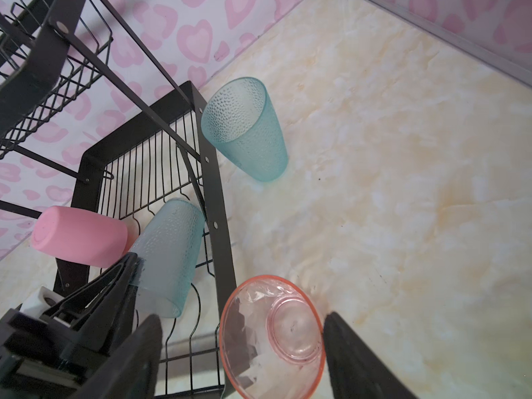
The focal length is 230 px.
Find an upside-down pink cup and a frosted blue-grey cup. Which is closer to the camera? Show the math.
Upside-down pink cup: at (80, 236), depth ≈ 31.6 cm
Frosted blue-grey cup: at (167, 254), depth ≈ 22.8 cm
Compare the depths: 22.8 < 31.6
Closer: frosted blue-grey cup
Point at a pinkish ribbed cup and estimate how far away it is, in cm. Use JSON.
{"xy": [271, 338], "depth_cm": 24.8}
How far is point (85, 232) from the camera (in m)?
0.322
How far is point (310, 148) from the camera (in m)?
0.308
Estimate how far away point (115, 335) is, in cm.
17.3
